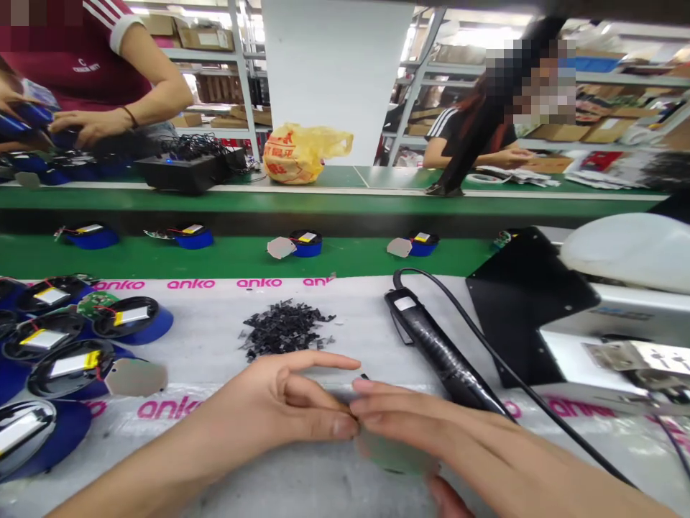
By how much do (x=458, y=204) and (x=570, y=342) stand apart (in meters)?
0.622

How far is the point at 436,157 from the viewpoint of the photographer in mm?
971

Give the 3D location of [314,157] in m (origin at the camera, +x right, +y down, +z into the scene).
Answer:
(-0.088, -0.377, 0.621)

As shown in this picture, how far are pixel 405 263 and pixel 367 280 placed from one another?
11.0 centimetres

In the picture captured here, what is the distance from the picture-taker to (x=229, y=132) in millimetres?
1467

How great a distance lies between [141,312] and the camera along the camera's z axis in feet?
0.712

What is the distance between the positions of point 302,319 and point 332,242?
0.225 meters

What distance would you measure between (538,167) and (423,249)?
7.211 ft

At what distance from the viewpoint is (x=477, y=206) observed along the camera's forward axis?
2.479ft

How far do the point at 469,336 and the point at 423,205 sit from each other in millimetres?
550

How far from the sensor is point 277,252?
33.9cm

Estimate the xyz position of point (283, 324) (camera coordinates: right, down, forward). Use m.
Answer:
(-0.072, 0.102, 0.255)

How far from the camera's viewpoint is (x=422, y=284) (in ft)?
1.097

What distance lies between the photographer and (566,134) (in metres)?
1.886

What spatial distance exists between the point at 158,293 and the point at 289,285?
0.177 meters

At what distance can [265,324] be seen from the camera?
258 millimetres

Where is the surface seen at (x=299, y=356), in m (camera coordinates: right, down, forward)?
(-0.038, 0.105, 0.181)

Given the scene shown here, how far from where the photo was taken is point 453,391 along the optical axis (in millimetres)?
228
